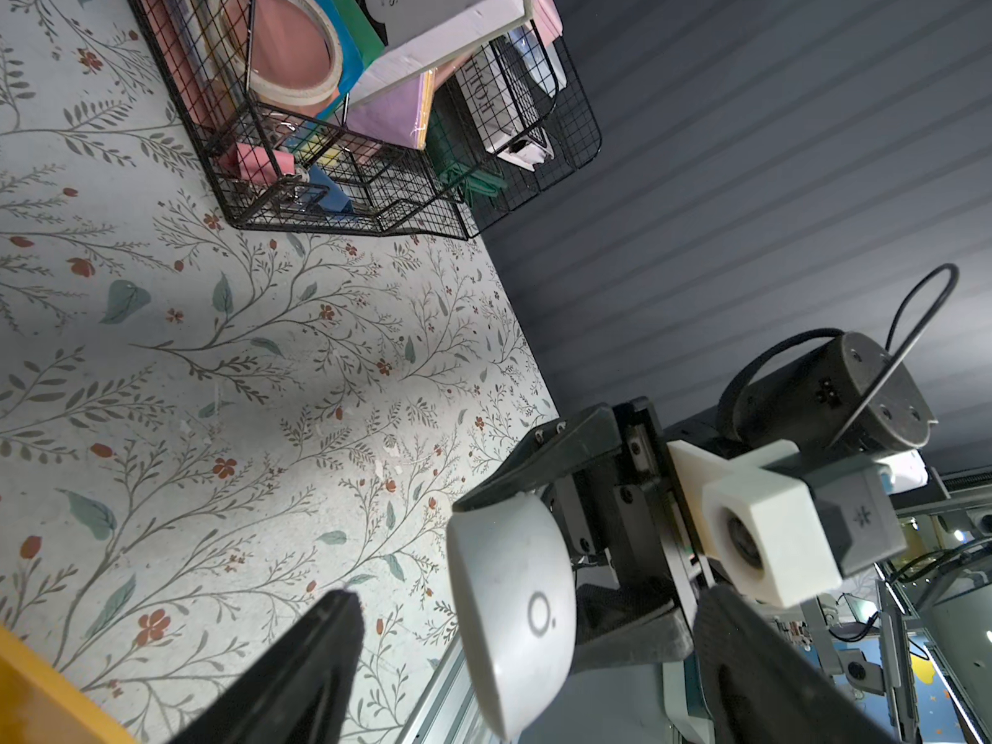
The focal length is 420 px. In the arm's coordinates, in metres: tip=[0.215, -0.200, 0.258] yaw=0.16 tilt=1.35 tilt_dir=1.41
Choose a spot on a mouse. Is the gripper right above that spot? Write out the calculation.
Mouse: pixel (511, 611)
Spot straight below the gripper: (109, 688)
Gap right in the picture ≈ 0.017 m
Gap up in the picture ≈ 0.005 m
Picture right, in the arm's axes = (cos(yaw), sin(yaw)) = (cos(0.16), sin(0.16)) = (0.987, 0.159)
Picture up, in the arm's axes = (-sin(yaw), cos(yaw)) = (-0.159, 0.987)
Move = gap right · picture right + gap up · picture up = 0.017 · (0.987, 0.159) + 0.005 · (-0.159, 0.987) = (0.016, 0.008) m
Target = tip + move = (0.215, -0.200) + (0.016, 0.008) = (0.231, -0.192) m
Distance to move = √(0.016² + 0.008²) = 0.018 m
Lined up (within 0.02 m)? 0.018 < 0.02, so yes
